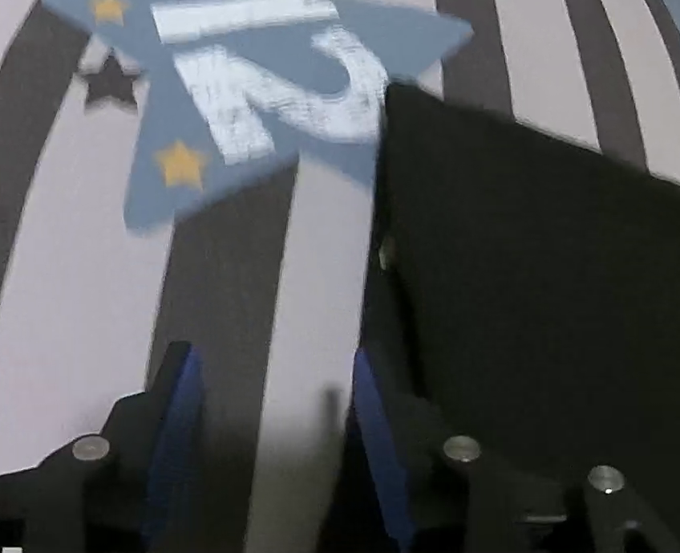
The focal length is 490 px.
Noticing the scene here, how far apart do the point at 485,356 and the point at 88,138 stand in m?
0.14

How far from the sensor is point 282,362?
0.14 m

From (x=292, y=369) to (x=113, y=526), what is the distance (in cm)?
7.7

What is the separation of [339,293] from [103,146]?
8.6 cm

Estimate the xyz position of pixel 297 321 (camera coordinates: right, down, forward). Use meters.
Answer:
(-0.012, 0.013, 0.140)

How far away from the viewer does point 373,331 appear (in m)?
0.14

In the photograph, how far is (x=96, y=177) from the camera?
0.13 m

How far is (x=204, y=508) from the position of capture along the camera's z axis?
0.384ft

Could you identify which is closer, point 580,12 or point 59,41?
point 59,41

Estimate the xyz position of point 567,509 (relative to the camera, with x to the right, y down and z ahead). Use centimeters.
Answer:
(3.9, 4.0, 7.0)

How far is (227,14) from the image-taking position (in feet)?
0.54

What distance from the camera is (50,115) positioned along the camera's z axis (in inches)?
5.26

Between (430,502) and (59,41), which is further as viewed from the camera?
(59,41)

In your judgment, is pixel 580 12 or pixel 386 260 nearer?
pixel 386 260

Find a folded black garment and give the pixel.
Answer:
(597, 309)

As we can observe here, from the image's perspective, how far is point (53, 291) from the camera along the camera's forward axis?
0.12 meters

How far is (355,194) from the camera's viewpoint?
15.7 centimetres

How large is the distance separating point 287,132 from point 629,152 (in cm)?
17.2
